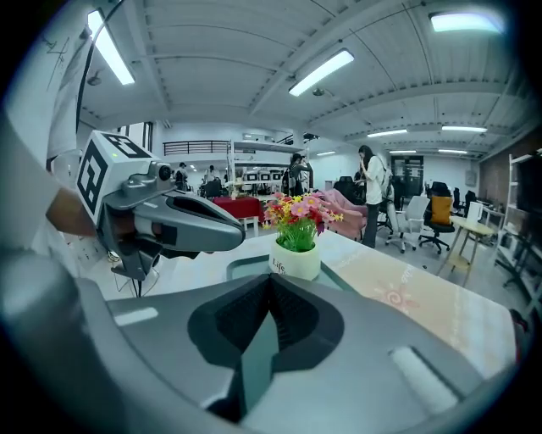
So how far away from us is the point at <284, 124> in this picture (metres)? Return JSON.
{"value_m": 2.81}
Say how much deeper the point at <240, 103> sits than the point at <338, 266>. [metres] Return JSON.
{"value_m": 1.94}
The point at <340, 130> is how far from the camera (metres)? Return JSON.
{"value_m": 3.14}
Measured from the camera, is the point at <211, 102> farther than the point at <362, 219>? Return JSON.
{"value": true}
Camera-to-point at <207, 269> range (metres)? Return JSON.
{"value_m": 0.30}
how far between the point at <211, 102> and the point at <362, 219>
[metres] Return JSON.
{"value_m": 3.49}
